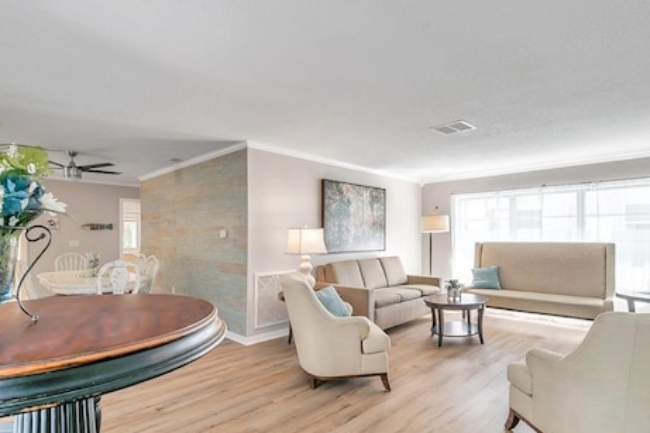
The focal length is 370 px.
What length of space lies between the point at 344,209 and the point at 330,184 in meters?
0.47

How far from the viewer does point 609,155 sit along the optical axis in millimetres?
5147

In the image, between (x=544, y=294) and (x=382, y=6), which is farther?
(x=544, y=294)

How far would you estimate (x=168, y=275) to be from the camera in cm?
552

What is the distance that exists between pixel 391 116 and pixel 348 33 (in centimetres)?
148

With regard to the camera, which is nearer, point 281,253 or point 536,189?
point 281,253

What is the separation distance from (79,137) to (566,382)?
4.81m

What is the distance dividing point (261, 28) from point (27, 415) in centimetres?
195

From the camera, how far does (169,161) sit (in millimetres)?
5302

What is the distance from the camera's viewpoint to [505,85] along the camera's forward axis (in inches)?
111

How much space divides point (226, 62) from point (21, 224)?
1.67m

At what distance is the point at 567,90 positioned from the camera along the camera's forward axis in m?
2.94

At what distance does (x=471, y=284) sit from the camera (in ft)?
18.9

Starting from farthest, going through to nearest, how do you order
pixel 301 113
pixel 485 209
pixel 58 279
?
pixel 485 209, pixel 58 279, pixel 301 113

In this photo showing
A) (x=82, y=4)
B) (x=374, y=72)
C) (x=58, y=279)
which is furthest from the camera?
(x=58, y=279)

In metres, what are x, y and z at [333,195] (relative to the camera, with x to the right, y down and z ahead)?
(0.11, -0.29, 5.27)

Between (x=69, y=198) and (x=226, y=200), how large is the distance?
396 centimetres

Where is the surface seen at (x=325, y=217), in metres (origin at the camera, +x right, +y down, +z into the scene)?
(-0.01, 0.03, 5.14)

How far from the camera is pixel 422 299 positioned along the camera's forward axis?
5.08 metres

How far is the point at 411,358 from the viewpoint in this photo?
3.63 m

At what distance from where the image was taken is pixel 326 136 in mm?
4095

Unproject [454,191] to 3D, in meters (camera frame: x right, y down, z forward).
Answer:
(2.31, -0.44, 6.71)

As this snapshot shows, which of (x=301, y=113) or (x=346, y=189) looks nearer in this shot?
(x=301, y=113)
